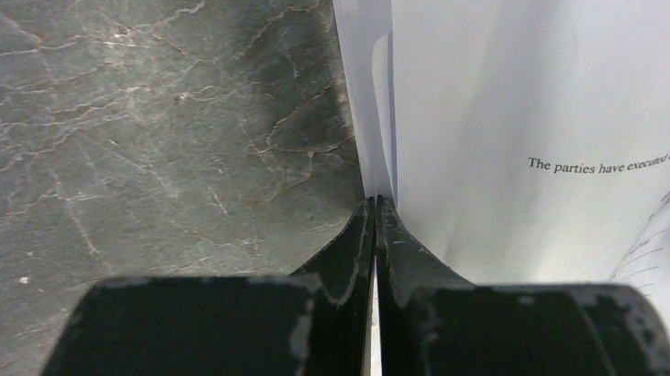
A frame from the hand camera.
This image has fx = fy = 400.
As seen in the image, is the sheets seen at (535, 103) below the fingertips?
No.

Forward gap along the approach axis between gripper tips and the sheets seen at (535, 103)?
1.1 inches.

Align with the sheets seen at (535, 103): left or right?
Right.

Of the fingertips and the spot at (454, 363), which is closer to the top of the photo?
The fingertips.

